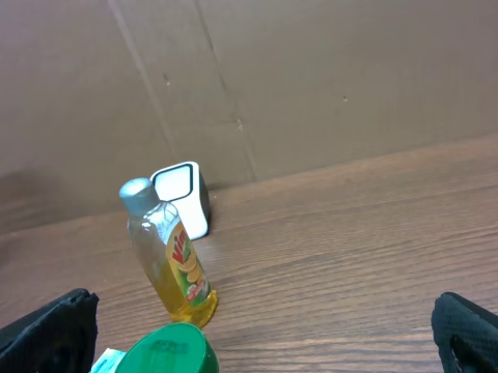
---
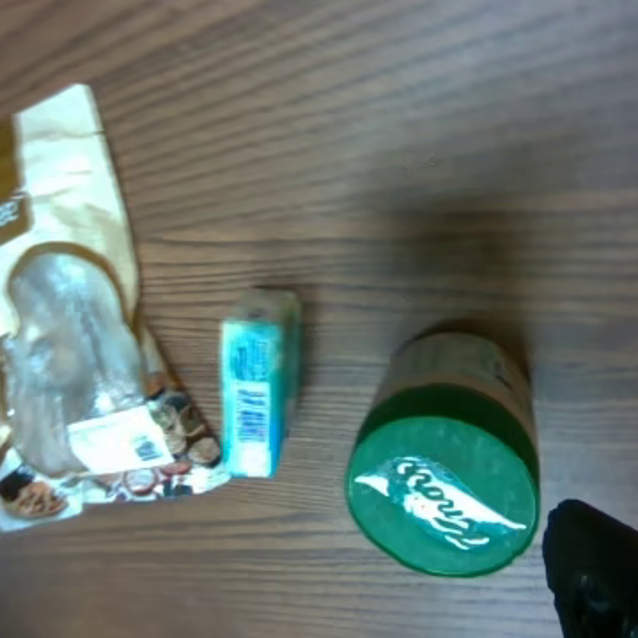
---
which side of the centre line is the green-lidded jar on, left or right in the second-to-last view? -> Left.
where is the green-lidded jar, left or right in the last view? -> Right.
